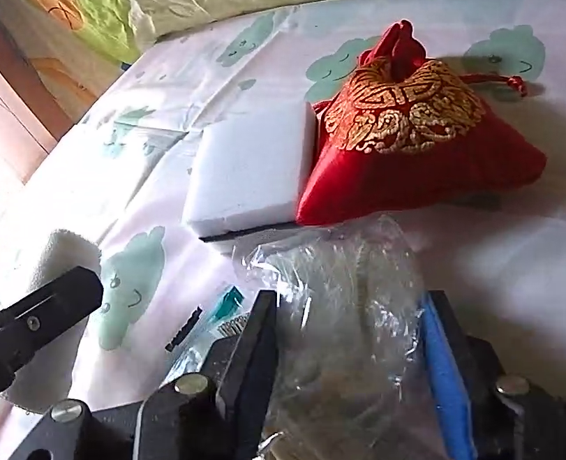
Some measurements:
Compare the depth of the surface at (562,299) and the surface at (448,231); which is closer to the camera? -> the surface at (562,299)
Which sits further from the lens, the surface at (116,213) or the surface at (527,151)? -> the surface at (116,213)
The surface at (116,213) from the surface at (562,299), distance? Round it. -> roughly 0.24 meters
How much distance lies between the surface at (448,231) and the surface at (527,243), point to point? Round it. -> roughly 0.03 meters
